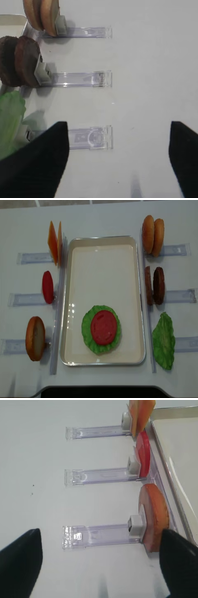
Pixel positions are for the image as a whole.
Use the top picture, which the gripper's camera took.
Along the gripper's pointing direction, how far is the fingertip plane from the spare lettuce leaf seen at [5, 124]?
About 12.9 cm along the axis.
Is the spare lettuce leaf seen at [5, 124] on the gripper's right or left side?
I'm going with left.
